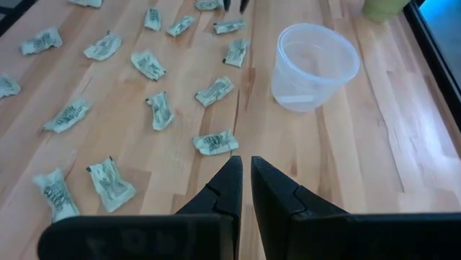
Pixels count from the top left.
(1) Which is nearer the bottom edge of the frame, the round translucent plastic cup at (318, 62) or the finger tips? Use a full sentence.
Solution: The finger tips are nearer the bottom of the frame than the round translucent plastic cup at (318, 62).
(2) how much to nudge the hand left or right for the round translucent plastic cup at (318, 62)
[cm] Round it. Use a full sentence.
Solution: Taken left-right from the claw, the round translucent plastic cup at (318, 62) is located 12 cm right.
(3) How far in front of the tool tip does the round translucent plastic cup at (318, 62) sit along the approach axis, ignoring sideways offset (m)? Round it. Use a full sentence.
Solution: Looking down the gripper's axis, the fingertips are behind the round translucent plastic cup at (318, 62) by 0.27 m.
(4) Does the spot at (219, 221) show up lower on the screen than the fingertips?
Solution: Yes.
